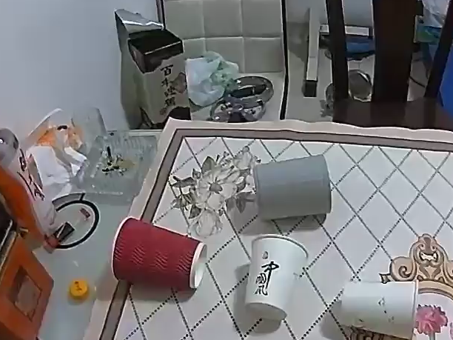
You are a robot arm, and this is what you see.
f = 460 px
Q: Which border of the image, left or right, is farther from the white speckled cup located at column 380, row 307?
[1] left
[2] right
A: 1
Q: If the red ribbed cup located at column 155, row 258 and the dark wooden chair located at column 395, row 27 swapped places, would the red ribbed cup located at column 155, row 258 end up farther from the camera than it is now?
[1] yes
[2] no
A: 1
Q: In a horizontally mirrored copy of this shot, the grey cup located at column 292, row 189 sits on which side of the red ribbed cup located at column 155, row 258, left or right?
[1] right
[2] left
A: 2
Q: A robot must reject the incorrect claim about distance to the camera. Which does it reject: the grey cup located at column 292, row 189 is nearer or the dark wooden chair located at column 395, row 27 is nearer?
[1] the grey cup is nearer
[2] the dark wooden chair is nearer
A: 2
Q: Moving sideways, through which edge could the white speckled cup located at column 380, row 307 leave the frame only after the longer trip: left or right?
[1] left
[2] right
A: 1
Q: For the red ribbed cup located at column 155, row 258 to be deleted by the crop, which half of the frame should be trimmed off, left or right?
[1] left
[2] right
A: 1
